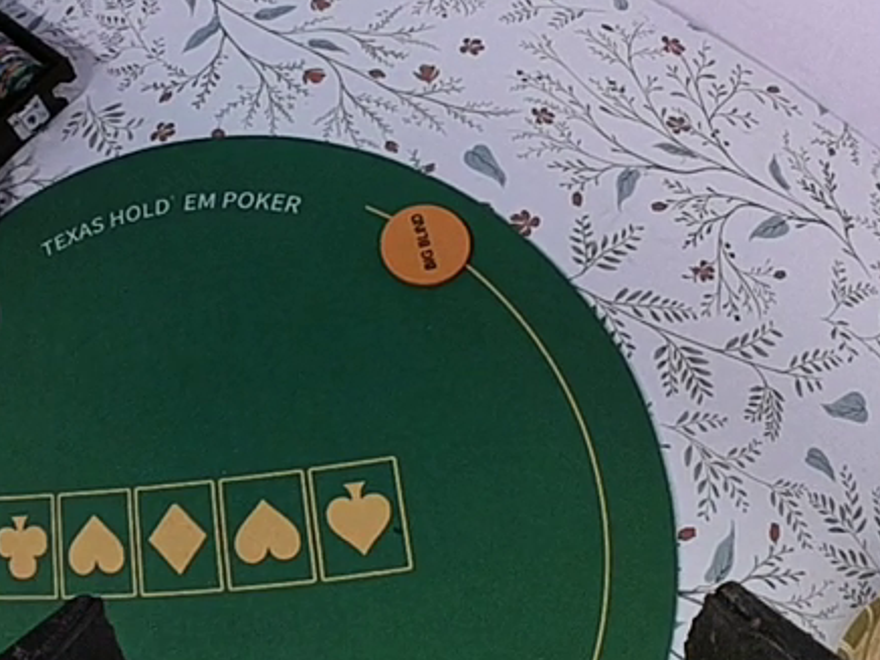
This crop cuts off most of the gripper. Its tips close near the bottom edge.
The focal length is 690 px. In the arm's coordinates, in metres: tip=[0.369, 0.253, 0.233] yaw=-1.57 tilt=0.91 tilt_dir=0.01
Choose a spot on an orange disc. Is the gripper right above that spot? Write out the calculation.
Orange disc: pixel (426, 241)
Going straight down, the gripper lands at: (417, 621)
Gap right in the image: about 0.012 m
Gap up in the image: about 0.195 m
Image right, in the arm's axes = (cos(yaw), sin(yaw)) = (cos(-1.57), sin(-1.57)) = (0.001, -1.000)
Image up, in the arm's axes = (-sin(yaw), cos(yaw)) = (1.000, 0.001)
Move = gap right * image right + gap up * image up = 0.012 * (0.001, -1.000) + 0.195 * (1.000, 0.001) = (0.195, -0.012) m
New position = tip + move = (0.369, 0.253) + (0.195, -0.012) = (0.564, 0.241) m
Length of the move = sqrt(0.195^2 + (-0.012)^2) = 0.195 m
Lined up (within 0.02 m)? 0.195 >= 0.02, so no
